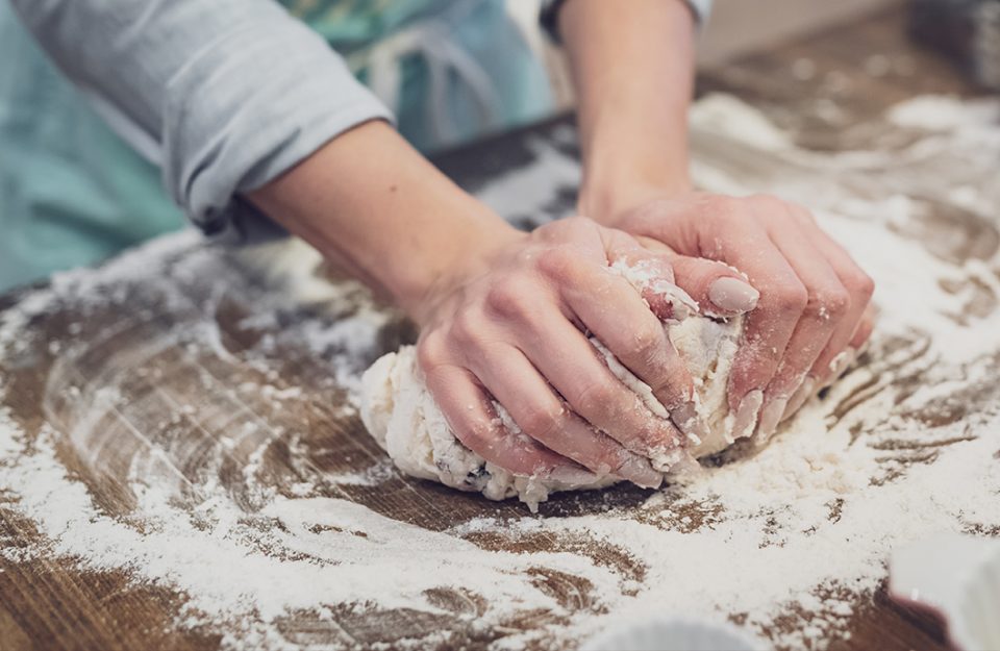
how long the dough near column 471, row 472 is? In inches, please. Maybe 7.9 in.
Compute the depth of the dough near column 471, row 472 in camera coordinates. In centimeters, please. It's roughly 85.3 cm from the lens.
